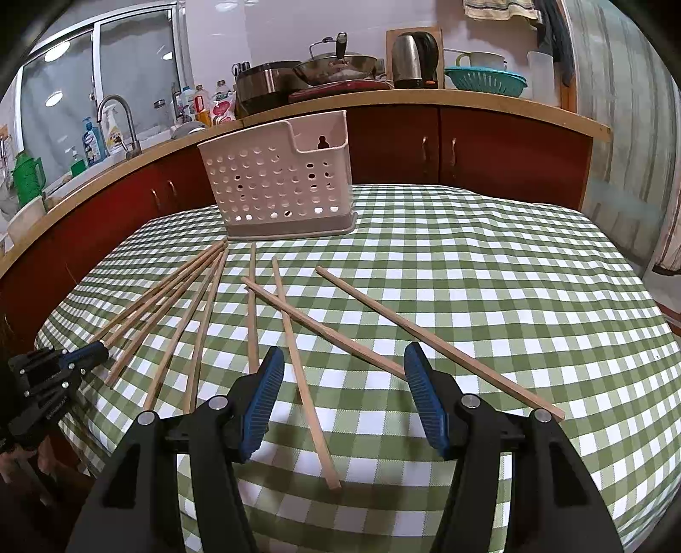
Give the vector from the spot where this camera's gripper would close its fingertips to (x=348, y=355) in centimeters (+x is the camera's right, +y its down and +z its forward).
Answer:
(0.3, 1.0, 4.6)

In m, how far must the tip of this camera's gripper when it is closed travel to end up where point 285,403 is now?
0.056

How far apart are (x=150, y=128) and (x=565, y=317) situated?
1730 mm

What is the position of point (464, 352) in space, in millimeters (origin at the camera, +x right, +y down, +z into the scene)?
(84, 45, 163)

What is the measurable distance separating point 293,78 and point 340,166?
3.112 ft

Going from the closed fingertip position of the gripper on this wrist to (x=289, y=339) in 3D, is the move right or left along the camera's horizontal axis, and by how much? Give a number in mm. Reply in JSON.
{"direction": "left", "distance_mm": 40}

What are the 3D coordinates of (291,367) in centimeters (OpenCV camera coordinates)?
(-3.5, 5.5, 17.2)

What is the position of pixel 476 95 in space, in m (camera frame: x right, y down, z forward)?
(0.282, -0.403, 0.384)

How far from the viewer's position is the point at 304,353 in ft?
0.592

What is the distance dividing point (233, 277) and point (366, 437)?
0.216 meters

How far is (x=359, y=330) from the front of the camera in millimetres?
193

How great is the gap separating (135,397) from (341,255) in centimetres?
24.8

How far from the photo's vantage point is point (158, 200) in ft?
2.089

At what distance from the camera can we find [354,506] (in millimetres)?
97

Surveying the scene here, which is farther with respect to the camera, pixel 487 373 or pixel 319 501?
pixel 487 373

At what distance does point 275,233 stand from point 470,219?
25.6cm

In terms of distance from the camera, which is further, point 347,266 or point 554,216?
point 554,216

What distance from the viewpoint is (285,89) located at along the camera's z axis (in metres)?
0.830

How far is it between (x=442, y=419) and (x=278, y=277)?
0.696 ft

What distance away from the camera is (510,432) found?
0.061 meters

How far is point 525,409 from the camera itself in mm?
119

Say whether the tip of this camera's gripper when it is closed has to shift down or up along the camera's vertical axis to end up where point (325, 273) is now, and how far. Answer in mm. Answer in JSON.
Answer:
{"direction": "up", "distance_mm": 50}

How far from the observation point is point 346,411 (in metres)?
0.142

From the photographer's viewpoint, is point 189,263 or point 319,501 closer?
point 319,501

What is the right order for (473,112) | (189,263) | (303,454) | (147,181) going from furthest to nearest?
1. (147,181)
2. (473,112)
3. (189,263)
4. (303,454)

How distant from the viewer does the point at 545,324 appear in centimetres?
16.5

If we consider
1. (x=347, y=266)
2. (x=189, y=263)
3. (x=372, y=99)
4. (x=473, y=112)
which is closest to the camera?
(x=347, y=266)
